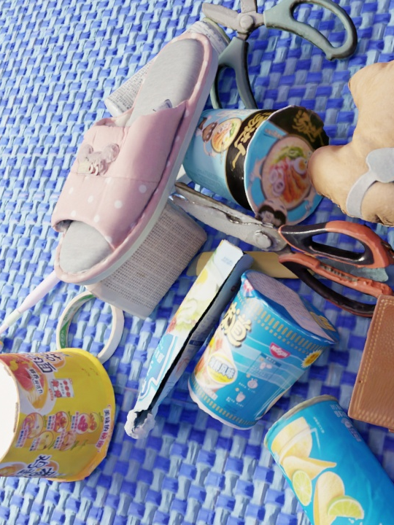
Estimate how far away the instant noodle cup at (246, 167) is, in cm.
63.4
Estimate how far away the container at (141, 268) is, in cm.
67.6
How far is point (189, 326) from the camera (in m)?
0.583
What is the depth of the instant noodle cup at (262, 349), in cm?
56.9
